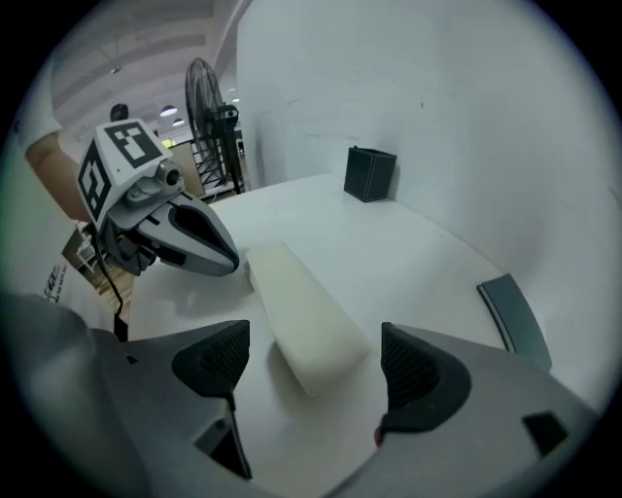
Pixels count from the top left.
Which is the more distant of the point at (318, 176) and the point at (208, 186)?
Options: the point at (208, 186) | the point at (318, 176)
Answer: the point at (208, 186)
What depth would a depth sensor at the camera report for the point at (409, 325)?
Options: 147 mm | 56 mm | 91 mm | 34 mm
Answer: 147 mm
what is distance of the point at (301, 240) to the camera
Options: 251 mm | 134 mm
Answer: 251 mm
Guess how far the point at (261, 187) is from the lens.
Options: 1286 mm | 646 mm
Answer: 1286 mm
How far is the point at (447, 222) from where the picture was taken?
Options: 282 mm | 130 mm
Answer: 282 mm
Where along the depth axis is the point at (341, 134), counting from the camera?
Options: 421 mm | 283 mm
Answer: 421 mm
